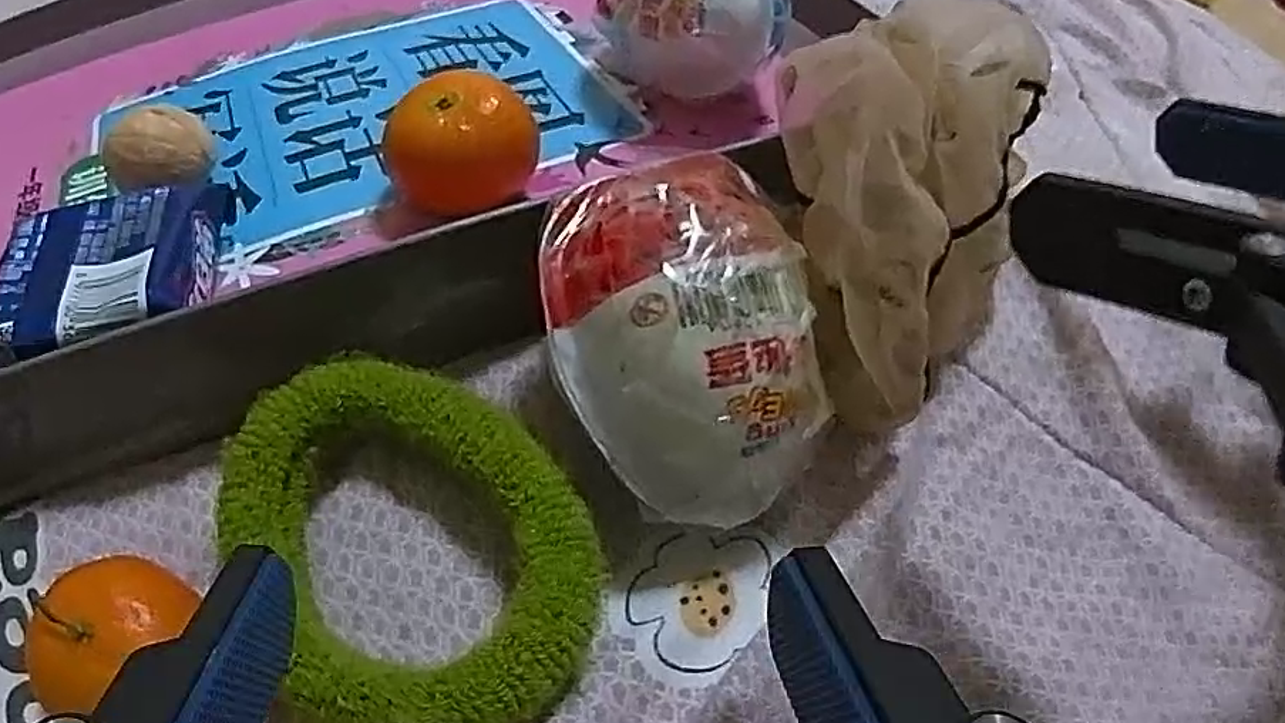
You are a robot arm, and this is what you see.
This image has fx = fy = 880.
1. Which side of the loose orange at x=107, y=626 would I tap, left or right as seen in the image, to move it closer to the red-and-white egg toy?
left
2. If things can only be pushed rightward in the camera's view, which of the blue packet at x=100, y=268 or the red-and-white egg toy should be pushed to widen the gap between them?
the red-and-white egg toy
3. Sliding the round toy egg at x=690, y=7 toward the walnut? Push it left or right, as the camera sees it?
left
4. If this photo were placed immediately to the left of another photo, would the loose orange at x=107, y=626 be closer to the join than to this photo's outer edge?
no
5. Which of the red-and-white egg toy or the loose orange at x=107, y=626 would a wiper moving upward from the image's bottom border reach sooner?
the loose orange
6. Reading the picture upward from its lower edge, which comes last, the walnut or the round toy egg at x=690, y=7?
the round toy egg
